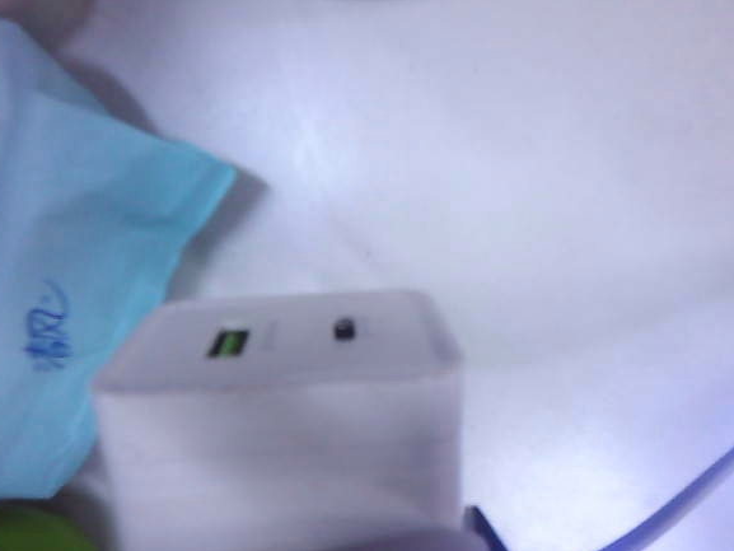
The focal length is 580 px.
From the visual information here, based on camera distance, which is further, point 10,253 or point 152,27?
point 152,27

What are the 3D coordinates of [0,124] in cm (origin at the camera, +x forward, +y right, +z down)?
(14.5, -9.0, -3.7)

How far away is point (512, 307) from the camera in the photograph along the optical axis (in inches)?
7.47

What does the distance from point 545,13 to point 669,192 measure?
68 mm

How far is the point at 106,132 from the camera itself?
14.4 cm

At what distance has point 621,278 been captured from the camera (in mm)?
186

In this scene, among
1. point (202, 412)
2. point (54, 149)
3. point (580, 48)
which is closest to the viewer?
point (202, 412)

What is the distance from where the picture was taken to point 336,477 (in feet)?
0.232

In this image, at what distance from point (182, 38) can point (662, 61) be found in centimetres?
14.9

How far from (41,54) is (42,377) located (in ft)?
0.280

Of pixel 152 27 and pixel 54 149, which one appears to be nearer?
pixel 54 149

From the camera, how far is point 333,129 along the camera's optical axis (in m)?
0.186

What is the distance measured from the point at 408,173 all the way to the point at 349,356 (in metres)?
0.121

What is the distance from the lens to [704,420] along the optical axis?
191 millimetres

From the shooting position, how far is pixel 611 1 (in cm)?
17.6

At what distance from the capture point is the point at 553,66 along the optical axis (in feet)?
0.588

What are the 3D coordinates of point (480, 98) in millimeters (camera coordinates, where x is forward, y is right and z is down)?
(182, 36, -56)

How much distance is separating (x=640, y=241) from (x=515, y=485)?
9.2cm

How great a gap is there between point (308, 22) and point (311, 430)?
15.0 centimetres

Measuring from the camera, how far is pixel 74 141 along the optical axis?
143 mm

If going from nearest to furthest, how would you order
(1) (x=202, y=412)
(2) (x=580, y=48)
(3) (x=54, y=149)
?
(1) (x=202, y=412), (3) (x=54, y=149), (2) (x=580, y=48)

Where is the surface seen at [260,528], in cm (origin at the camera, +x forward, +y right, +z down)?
(7.2, -1.3, 3.1)

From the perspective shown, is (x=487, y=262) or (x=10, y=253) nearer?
(x=10, y=253)
